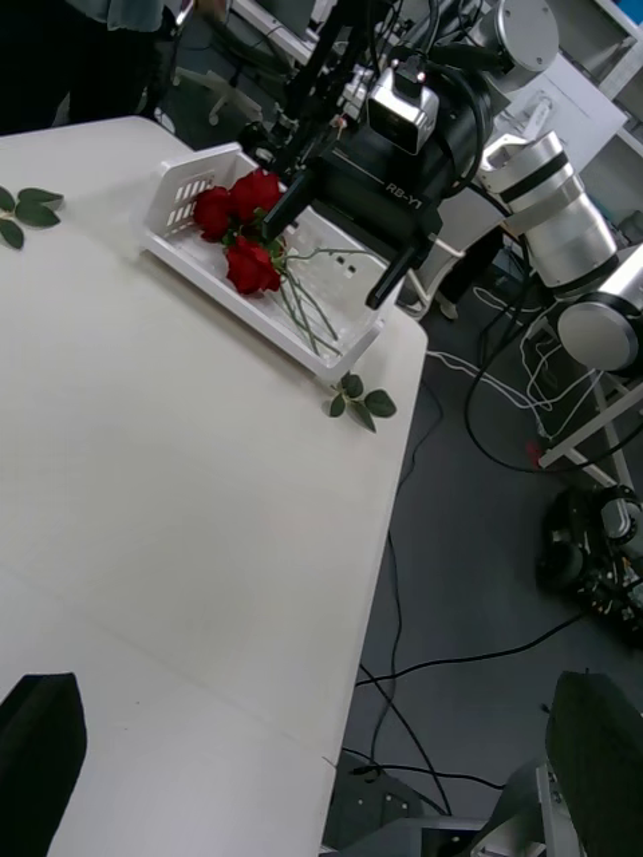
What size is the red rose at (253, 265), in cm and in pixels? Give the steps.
Physical size ≈ 7.1 cm
Edges: (252, 243), (255, 293)
Apparent size = √((255 - 252)² + (293 - 243)²) = 50 px
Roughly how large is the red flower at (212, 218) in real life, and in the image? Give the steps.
Physical size ≈ 7.5 cm
Edges: (212, 189), (212, 240)
Apparent size = 240 - 189 = 51 px
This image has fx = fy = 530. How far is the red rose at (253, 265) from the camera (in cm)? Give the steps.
Distance = focal length × physical size / apparent size = 530 × 7.1 / 50 = 75.3 cm
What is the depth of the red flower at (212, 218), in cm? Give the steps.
Distance = focal length × physical size / apparent size = 530 × 7.5 / 51 = 77.9 cm
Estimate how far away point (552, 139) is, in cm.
50.3
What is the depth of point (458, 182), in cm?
43.0
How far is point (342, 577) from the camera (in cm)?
57.2
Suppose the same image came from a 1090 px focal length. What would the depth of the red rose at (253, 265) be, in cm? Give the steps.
Distance = focal length × physical size / apparent size = 1090 × 7.1 / 50 = 154.8 cm
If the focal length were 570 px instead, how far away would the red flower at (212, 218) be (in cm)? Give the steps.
Distance = focal length × physical size / apparent size = 570 × 7.5 / 51 = 83.8 cm
